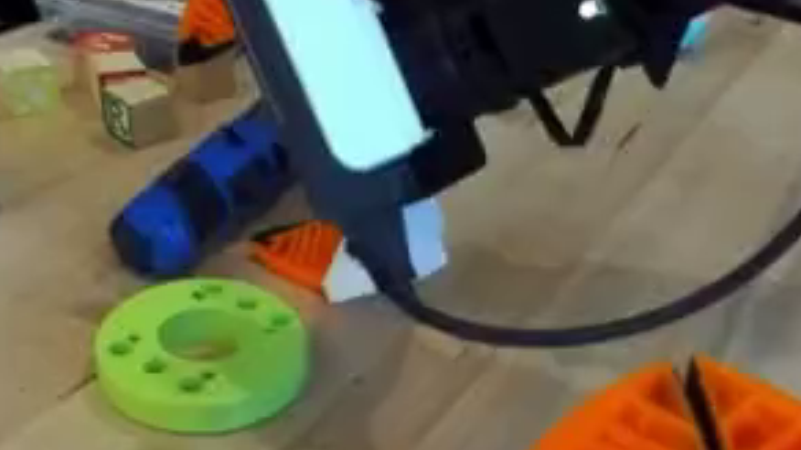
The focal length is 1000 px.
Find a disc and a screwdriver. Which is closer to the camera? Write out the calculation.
Disc: at (201, 355), depth ~ 43.5 cm
Screwdriver: at (209, 185), depth ~ 49.6 cm
Compare the depths: 43.5 < 49.6
Closer: disc
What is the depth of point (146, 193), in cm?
47.9
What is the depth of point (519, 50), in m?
0.32
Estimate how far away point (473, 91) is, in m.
0.33
